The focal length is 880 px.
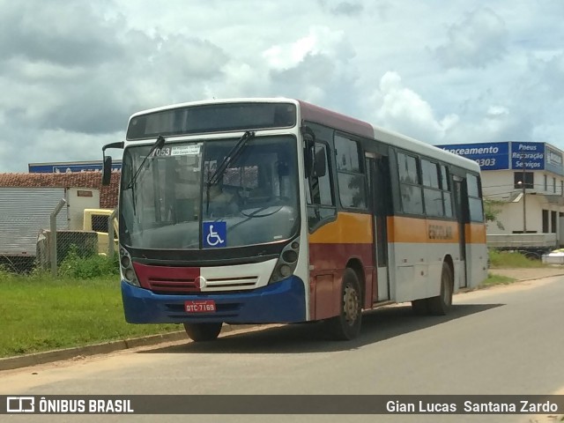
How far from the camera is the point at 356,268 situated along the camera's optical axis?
13406 mm

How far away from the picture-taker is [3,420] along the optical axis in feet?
24.9

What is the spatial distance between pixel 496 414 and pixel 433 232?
9558mm

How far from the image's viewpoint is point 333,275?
40.7 ft

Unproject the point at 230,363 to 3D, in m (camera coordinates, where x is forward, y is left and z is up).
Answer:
(10.89, 0.64, -1.87)

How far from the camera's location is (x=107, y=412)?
26.1 feet

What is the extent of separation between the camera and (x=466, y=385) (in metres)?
9.08

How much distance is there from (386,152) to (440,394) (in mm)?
6996

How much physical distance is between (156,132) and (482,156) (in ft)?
226

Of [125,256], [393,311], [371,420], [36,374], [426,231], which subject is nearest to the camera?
[371,420]

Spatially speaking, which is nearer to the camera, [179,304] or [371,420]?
[371,420]

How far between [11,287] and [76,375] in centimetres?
955

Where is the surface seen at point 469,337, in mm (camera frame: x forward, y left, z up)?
(13508, -2861, -1932)

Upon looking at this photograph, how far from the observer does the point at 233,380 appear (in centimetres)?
948

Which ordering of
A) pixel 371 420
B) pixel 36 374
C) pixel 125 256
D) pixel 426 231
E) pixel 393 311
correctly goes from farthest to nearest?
pixel 393 311, pixel 426 231, pixel 125 256, pixel 36 374, pixel 371 420

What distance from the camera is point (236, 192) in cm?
1167

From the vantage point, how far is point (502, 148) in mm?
77188

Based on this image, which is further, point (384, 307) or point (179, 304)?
point (384, 307)

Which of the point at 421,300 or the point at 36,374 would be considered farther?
the point at 421,300

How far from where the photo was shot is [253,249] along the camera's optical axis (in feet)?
37.6

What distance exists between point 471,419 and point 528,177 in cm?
7325

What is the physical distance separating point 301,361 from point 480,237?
11.1m

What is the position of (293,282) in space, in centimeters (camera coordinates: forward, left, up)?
(1146, -14, -92)
